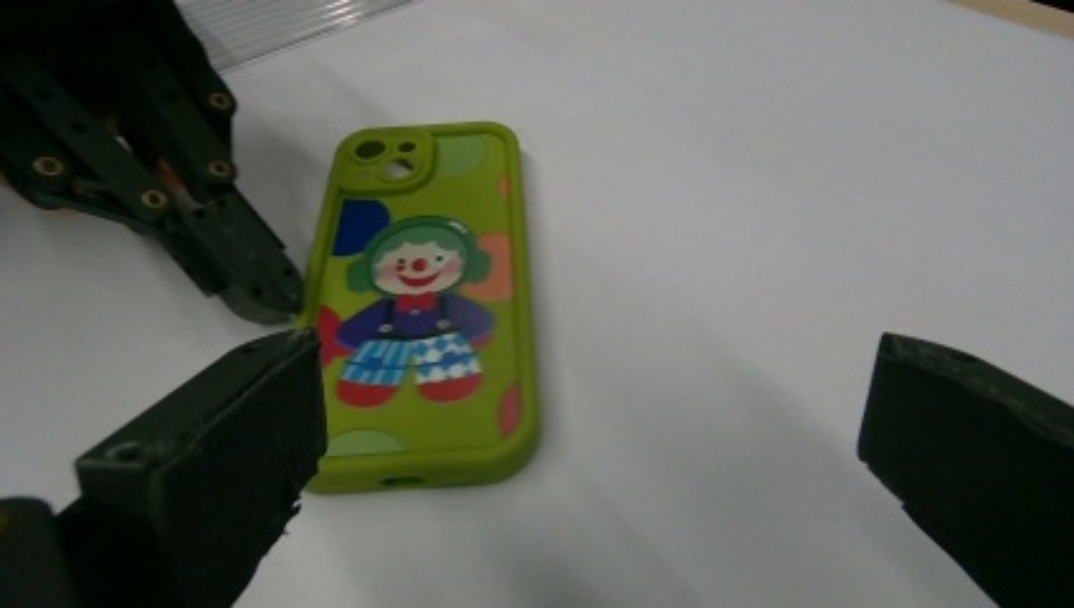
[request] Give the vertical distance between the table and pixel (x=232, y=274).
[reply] Approximately 3.2cm.
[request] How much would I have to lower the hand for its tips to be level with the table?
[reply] Approximately 5.8cm.
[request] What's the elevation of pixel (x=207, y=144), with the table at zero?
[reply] Approximately 5.3cm.
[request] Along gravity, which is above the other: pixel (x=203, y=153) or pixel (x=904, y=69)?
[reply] Pixel (x=203, y=153).
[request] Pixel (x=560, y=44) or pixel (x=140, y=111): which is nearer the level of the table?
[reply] Pixel (x=560, y=44).
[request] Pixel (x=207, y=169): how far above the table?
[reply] Approximately 5.0cm.
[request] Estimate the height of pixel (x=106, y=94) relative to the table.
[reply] Approximately 6.6cm.
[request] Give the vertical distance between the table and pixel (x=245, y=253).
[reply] Approximately 3.3cm.
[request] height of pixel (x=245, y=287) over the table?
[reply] Approximately 2.8cm.
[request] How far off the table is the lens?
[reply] Approximately 15.1cm.
